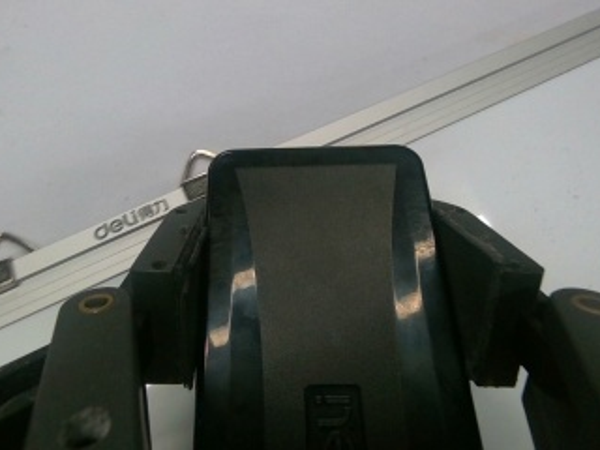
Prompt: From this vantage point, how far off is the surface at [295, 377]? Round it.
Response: 7 cm.

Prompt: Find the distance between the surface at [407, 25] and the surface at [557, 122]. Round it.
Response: 7 cm.

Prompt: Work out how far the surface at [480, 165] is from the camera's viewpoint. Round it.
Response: 14 cm.

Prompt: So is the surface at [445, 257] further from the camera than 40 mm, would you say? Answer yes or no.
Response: Yes.

